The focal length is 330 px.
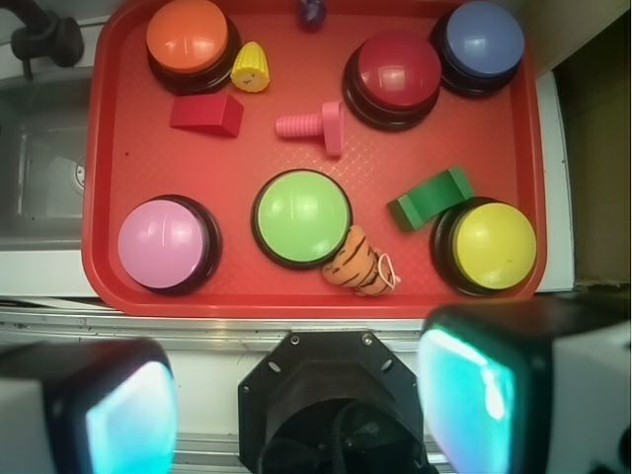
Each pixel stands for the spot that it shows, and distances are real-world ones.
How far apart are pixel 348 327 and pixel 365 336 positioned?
18 mm

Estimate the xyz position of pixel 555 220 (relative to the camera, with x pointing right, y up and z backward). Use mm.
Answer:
(250, 21, -303)

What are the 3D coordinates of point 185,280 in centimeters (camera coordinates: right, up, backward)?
(-9.4, -3.2, -26.6)

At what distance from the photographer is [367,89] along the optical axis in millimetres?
265

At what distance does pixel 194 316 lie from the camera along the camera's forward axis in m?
0.28

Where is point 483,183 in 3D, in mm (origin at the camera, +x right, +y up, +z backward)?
(170, 54, -296)

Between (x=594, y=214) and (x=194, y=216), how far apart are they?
0.37 metres

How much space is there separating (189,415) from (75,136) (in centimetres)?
28.3

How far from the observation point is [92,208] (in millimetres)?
284

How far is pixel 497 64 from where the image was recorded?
0.876ft

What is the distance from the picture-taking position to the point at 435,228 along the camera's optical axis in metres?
0.29

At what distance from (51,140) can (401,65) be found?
33.2 cm

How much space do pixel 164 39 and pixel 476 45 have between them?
0.884 ft

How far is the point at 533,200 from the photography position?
0.943 feet

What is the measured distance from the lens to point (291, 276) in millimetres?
290

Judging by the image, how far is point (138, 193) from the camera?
0.29 metres

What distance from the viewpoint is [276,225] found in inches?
10.28

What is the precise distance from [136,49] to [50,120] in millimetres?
110
